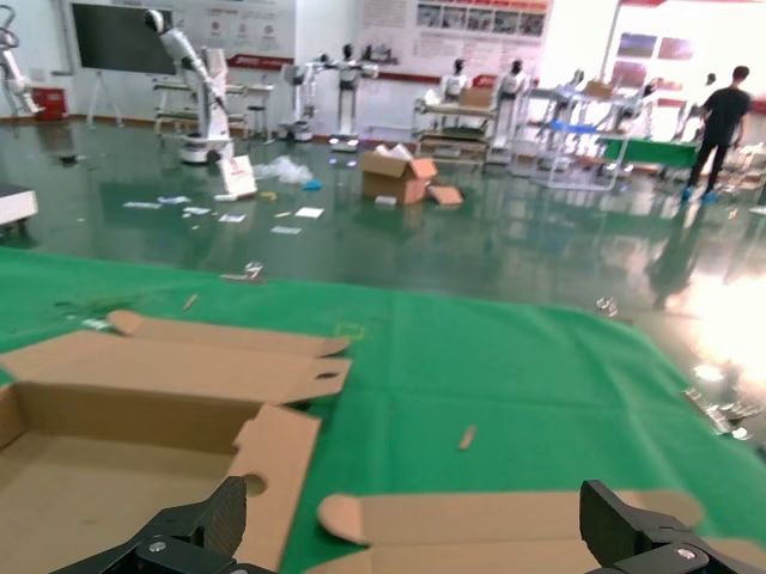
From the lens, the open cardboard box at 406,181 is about 3959 mm away.
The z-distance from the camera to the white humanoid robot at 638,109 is 5043 mm.
